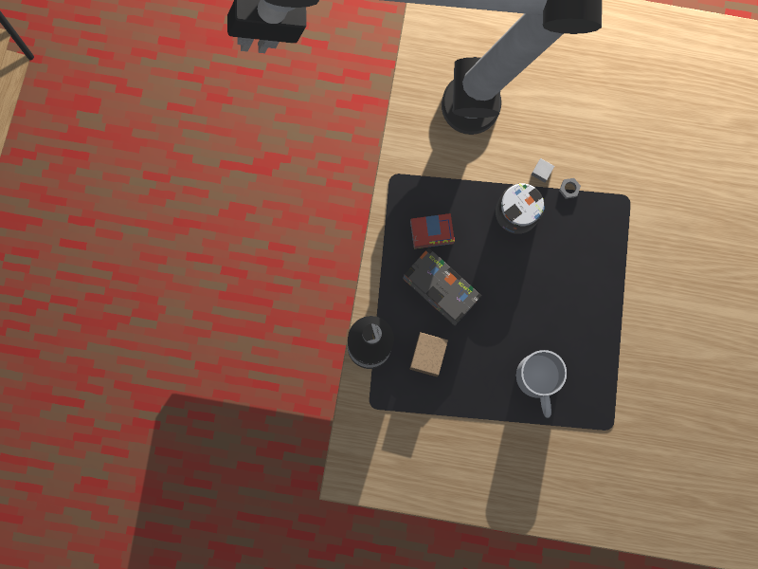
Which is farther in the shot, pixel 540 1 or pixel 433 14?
pixel 433 14

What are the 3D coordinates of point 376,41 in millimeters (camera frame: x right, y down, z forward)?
(-5, -534, 3740)

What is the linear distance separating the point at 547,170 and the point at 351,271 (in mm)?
799

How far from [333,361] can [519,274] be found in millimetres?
774

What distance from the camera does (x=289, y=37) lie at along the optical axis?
259.4 cm

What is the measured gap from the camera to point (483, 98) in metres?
2.824

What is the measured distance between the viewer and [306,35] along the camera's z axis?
3.738 m

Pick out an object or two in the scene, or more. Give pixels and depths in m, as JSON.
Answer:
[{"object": "mug", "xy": [541, 376], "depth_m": 2.972}, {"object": "box", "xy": [442, 286], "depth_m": 2.916}]

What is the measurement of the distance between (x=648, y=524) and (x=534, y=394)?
314mm

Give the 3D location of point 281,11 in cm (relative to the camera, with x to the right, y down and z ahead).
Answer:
(-14.2, -39.9, 249.5)

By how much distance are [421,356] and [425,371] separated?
2.7 cm

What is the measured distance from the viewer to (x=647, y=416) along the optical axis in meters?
2.975

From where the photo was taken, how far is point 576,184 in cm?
299.7

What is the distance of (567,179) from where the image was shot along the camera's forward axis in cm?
299.8

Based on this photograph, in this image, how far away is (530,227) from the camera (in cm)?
293.3

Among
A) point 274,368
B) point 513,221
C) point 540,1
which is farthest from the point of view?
point 274,368

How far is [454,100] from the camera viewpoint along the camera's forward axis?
2.872 meters

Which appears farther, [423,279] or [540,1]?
[423,279]
